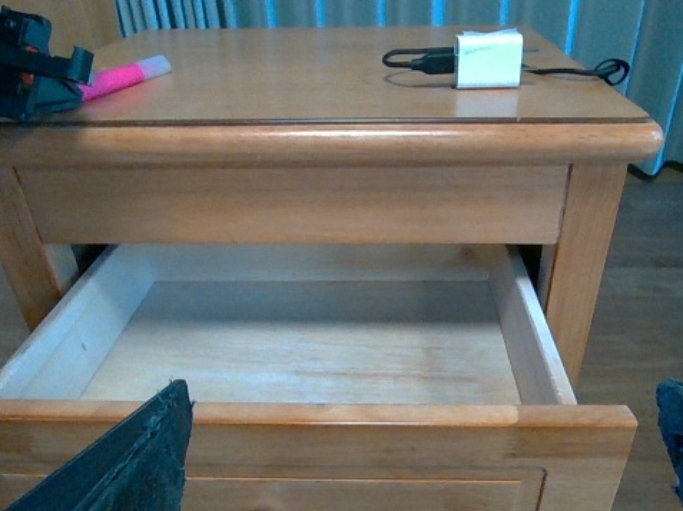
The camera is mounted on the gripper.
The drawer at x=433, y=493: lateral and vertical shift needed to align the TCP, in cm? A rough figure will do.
The move is 2 centimetres right and 18 centimetres down.
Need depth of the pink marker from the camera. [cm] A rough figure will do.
About 45 centimetres.
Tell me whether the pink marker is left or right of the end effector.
Left, that's it.
